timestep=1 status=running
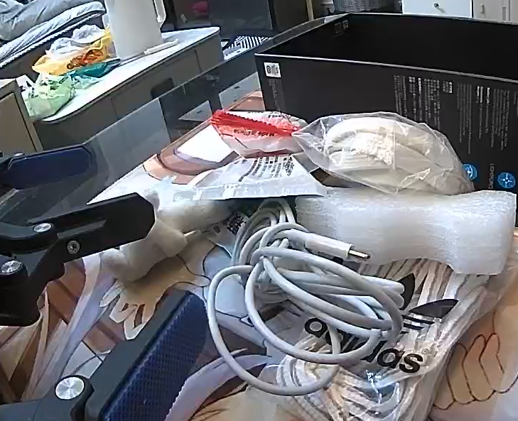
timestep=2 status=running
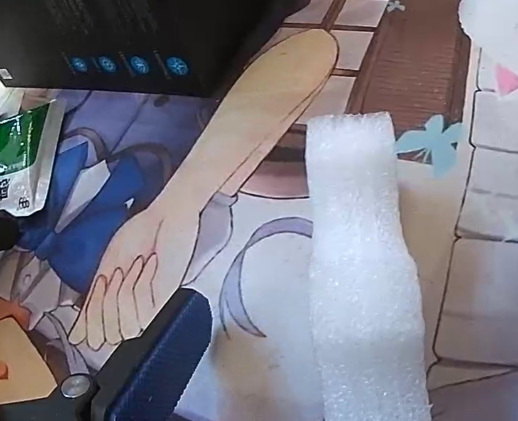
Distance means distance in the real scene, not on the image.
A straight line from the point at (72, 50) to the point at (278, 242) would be 141 mm long.
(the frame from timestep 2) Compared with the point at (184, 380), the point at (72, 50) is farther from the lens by 89 mm.
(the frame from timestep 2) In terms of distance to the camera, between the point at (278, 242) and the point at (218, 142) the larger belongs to the point at (218, 142).
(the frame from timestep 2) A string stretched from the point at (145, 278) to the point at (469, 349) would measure 105 mm.
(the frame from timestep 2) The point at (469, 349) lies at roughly 105 mm from the camera.
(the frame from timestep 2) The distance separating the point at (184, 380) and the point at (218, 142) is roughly 95 mm.
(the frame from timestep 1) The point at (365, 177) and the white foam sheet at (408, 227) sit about 27 mm from each other.
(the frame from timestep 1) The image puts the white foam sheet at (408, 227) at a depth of 152 mm.
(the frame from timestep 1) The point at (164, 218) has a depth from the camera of 238 mm.
